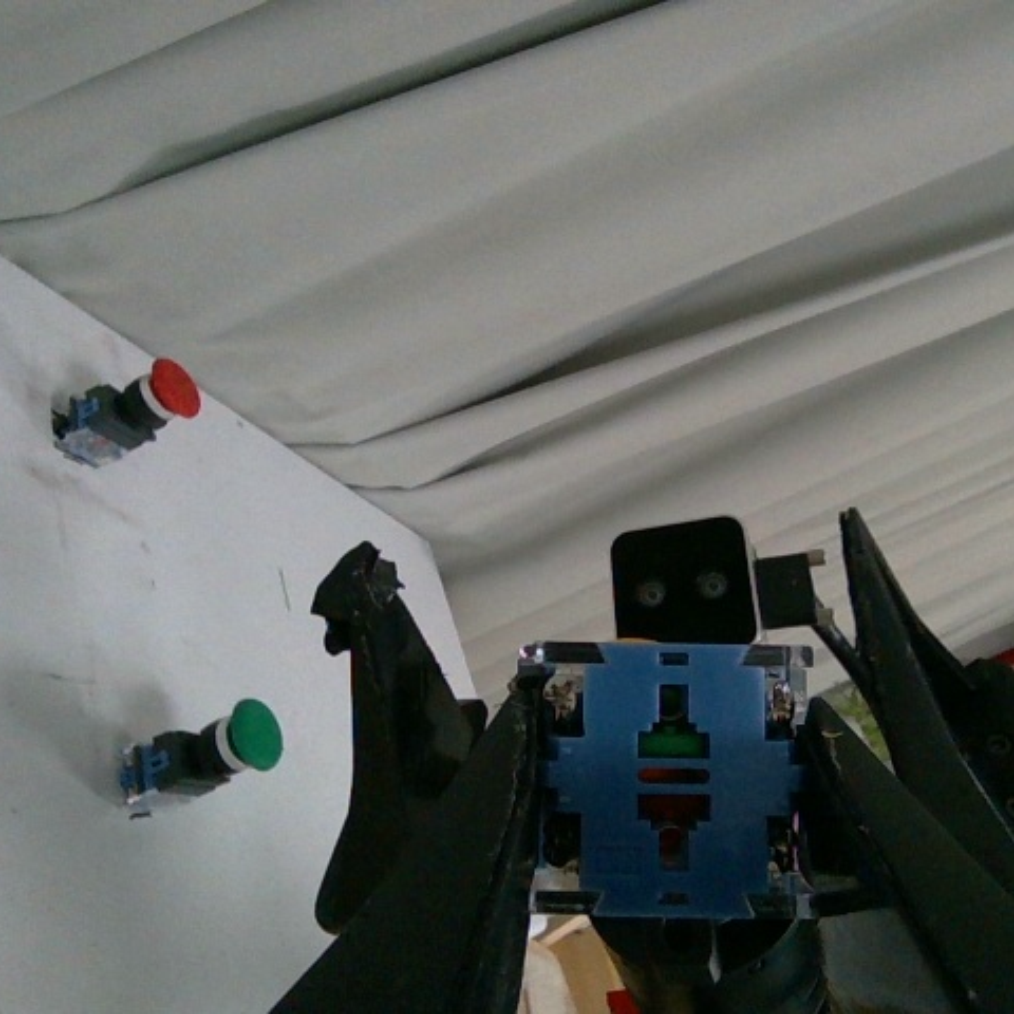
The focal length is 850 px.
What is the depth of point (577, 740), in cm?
9.3
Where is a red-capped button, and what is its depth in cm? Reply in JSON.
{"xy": [172, 385], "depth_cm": 48.2}
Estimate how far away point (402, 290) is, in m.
0.61
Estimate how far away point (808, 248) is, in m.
0.70
